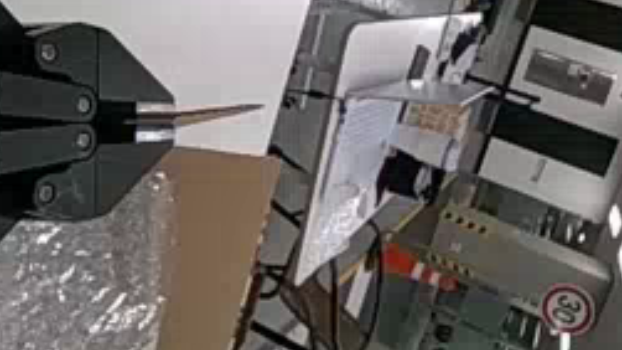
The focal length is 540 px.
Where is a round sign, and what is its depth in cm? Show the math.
Position in the image: (568, 311)
Opposite edges: (541, 310), (593, 310)
Apparent size = 593 - 541 = 52 px
True size ~ 43.5 cm
Depth = focal length * true size / apparent size = 540 * 43.5 / 52 = 451.7 cm
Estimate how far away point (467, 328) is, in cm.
1064.3
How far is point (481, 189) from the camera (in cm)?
1044.3
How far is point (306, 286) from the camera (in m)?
2.044
